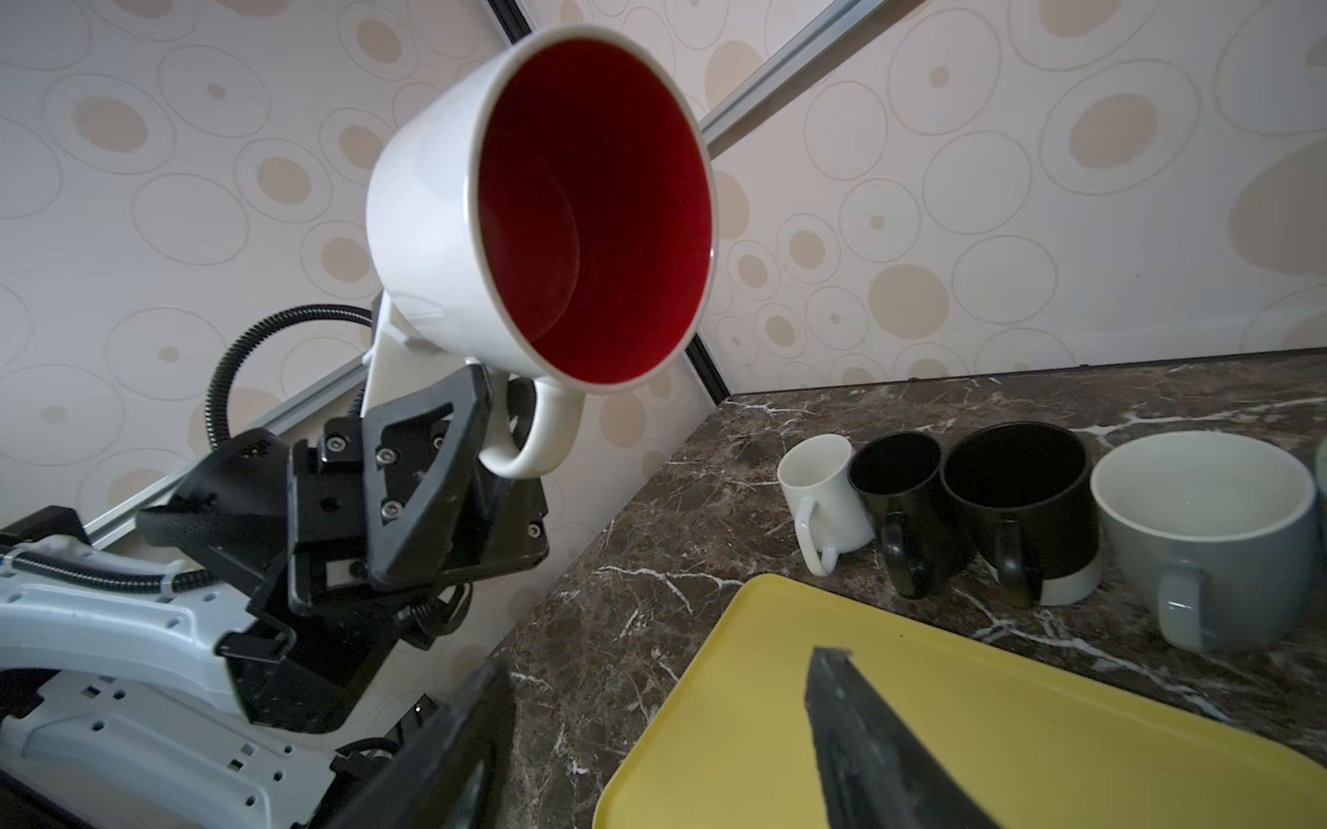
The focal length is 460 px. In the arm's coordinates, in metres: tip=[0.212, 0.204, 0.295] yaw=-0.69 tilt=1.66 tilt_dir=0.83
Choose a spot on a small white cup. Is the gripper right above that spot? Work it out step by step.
Small white cup: at (820, 494)
Where the gripper would land: below the picture
Gap right in the picture ≈ 0.059 m
Gap up in the picture ≈ 0.323 m
Picture right, in the arm's axes = (cos(yaw), sin(yaw)) = (cos(-0.69), sin(-0.69)) = (0.771, -0.637)
Picture up, in the arm's axes = (-sin(yaw), cos(yaw)) = (0.637, 0.771)
Move = gap right × picture right + gap up × picture up = 0.059 × (0.771, -0.637) + 0.323 × (0.637, 0.771) = (0.251, 0.211) m
New position = tip + move = (0.212, 0.204) + (0.251, 0.211) = (0.463, 0.415) m
Distance to move = √(0.251² + 0.211²) = 0.328 m
Lined up (within 0.02 m)? 0.328 ≥ 0.02, so no
